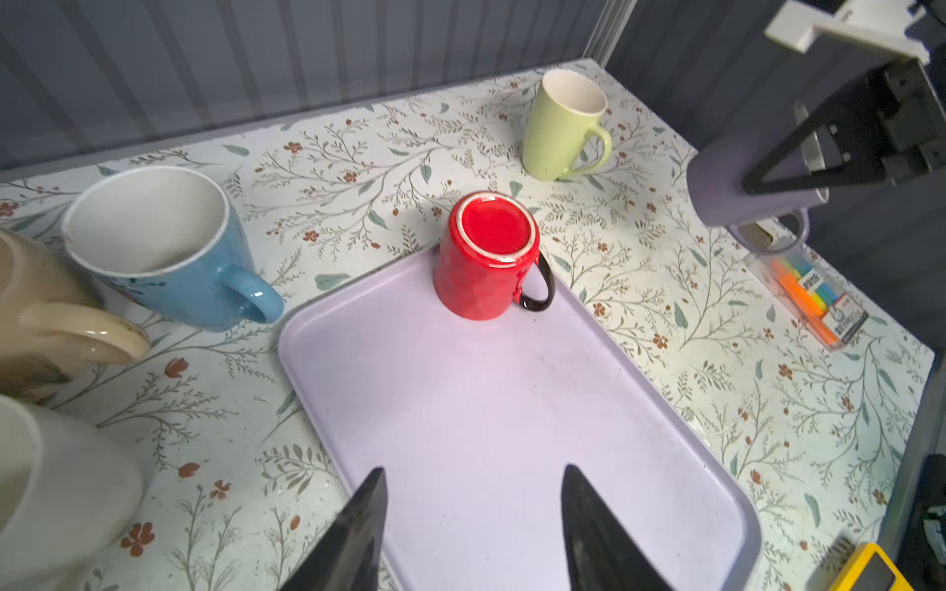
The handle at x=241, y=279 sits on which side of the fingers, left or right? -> left
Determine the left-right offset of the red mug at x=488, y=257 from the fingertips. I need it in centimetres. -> 1.5 cm to the right
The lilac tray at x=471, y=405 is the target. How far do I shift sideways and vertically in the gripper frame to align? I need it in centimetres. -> 0.1 cm to the right and 12.3 cm down
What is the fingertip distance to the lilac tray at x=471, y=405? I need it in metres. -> 0.201 m
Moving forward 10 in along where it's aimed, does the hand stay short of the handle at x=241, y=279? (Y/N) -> N
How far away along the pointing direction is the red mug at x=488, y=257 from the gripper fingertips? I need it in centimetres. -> 18.8 cm
